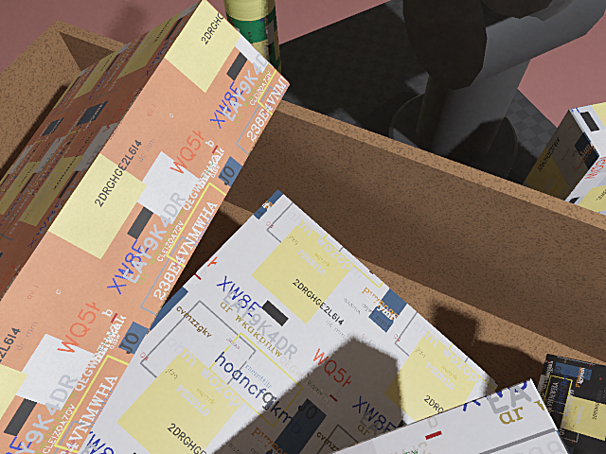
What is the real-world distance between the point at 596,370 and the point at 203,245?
33.3cm

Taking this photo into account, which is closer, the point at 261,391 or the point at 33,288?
the point at 33,288

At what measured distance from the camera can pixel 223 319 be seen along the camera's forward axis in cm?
32.8

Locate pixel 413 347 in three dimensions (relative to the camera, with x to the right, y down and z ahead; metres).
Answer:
(0.077, 0.084, 0.354)

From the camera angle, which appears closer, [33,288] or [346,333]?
[33,288]

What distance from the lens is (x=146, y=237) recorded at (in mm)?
204

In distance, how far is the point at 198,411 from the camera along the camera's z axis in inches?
12.06

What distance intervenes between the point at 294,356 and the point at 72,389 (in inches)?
6.47

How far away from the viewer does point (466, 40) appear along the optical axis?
0.335 m

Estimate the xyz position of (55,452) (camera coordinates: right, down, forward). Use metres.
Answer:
(-0.092, 0.084, 0.188)

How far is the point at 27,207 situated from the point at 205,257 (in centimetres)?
25.4

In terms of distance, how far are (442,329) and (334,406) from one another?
0.149 metres

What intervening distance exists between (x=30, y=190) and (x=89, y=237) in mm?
78

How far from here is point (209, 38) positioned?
214 millimetres

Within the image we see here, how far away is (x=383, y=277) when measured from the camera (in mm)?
460

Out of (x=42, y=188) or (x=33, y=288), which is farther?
(x=42, y=188)

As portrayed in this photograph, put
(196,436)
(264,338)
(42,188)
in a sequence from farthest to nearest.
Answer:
(264,338)
(196,436)
(42,188)

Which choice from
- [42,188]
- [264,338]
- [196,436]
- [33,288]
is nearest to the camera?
[33,288]

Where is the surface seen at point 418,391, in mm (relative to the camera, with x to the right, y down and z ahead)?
(78, 111, 345)

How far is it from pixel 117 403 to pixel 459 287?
27.7 cm

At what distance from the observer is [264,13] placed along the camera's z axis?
19.76 inches

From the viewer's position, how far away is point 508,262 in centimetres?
36.2

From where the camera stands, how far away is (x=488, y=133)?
1.453 ft
